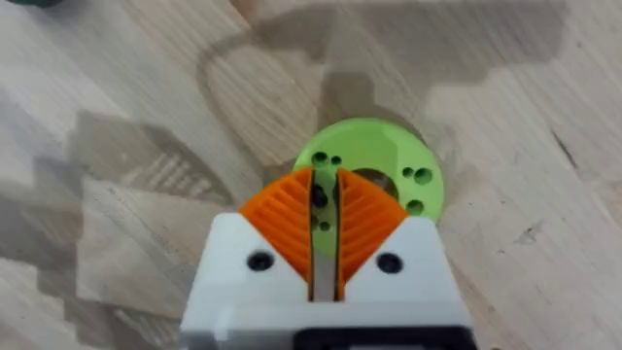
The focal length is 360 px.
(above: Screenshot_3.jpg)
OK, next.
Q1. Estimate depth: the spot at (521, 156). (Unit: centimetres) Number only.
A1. 20.6

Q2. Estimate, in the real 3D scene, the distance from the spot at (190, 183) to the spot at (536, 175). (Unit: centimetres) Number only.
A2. 20.8

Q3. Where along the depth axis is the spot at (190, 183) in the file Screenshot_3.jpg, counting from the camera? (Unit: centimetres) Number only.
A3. 22.2

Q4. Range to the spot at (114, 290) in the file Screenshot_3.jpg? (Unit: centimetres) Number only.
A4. 24.9

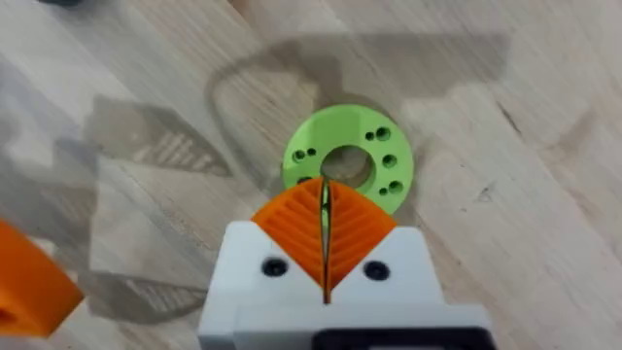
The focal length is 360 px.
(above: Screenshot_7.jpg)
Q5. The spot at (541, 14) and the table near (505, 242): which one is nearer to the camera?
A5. spot at (541, 14)

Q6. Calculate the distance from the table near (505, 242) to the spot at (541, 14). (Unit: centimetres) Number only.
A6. 16.1

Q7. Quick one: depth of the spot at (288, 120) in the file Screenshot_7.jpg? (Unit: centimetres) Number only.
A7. 24.5

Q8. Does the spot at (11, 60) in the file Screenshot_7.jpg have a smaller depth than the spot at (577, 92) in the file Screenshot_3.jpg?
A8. No

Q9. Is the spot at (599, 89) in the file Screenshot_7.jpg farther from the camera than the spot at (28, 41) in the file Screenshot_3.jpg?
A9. Yes

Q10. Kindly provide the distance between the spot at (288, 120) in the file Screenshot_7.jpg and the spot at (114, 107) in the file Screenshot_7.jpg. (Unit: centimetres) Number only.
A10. 11.9

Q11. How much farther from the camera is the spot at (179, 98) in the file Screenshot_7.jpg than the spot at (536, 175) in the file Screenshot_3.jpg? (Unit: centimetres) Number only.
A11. 3.2

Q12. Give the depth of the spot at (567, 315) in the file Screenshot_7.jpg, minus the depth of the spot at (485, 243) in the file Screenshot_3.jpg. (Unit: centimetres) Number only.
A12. 6.6

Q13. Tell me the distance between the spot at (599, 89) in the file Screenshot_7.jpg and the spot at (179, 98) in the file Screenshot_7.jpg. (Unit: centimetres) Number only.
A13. 28.2

